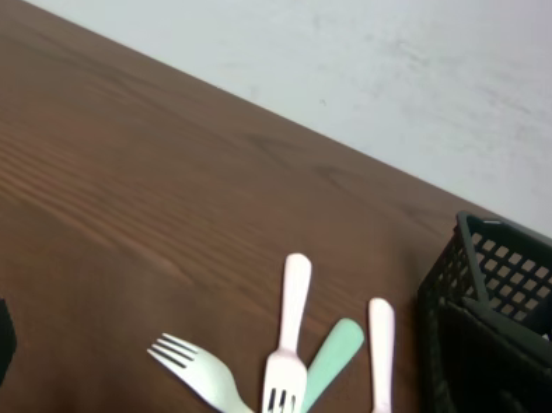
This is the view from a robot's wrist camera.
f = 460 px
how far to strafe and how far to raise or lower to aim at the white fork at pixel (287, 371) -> Right: 4.5 cm, then down: 18.5 cm
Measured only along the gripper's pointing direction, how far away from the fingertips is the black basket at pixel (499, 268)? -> Roughly 23.0 cm
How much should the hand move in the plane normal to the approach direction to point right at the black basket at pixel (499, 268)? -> Right: 23.3 cm, then down: 17.5 cm
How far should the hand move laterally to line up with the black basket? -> Right: 23.3 cm
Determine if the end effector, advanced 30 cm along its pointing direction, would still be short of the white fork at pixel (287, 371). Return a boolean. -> False
